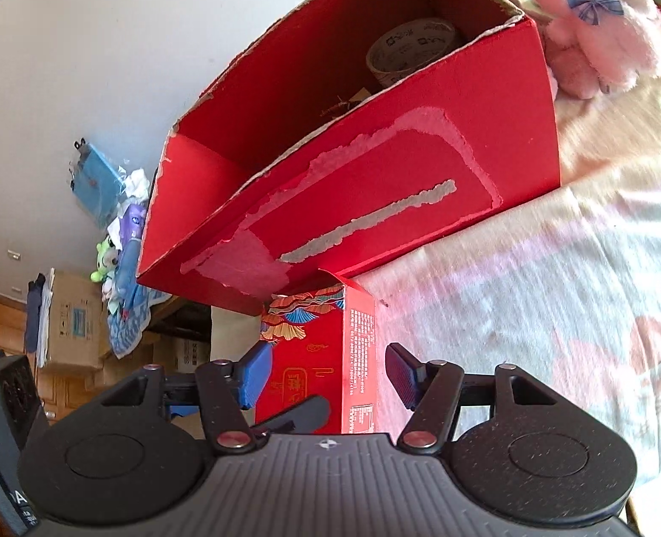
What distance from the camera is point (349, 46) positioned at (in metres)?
0.245

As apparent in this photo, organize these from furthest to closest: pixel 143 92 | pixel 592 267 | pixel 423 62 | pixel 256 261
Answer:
1. pixel 143 92
2. pixel 423 62
3. pixel 256 261
4. pixel 592 267

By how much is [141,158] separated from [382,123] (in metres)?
0.906

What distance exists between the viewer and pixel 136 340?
2.079 feet

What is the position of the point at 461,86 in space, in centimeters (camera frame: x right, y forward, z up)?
(5.1, 10.2, 7.1)

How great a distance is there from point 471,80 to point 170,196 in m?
0.272

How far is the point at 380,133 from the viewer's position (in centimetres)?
12.2

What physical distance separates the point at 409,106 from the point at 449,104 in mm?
17

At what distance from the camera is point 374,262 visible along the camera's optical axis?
0.230 meters

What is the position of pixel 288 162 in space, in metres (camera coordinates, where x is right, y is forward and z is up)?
(-0.018, 0.132, 0.046)

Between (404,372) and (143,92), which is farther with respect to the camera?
(143,92)

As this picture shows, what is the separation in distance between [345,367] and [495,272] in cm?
11.2

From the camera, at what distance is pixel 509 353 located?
0.164 m

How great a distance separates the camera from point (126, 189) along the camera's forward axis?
741 millimetres

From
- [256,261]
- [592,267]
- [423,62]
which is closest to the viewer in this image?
[592,267]

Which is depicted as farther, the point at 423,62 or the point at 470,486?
the point at 423,62

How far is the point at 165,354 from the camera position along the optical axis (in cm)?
117.1

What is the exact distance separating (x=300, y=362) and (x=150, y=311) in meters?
0.474

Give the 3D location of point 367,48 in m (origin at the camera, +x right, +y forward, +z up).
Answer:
(0.035, 0.248, 0.209)

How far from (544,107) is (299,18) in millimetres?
218

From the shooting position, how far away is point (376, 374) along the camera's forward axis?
0.212m

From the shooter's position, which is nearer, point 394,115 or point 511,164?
point 394,115

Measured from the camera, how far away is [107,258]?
0.794 meters
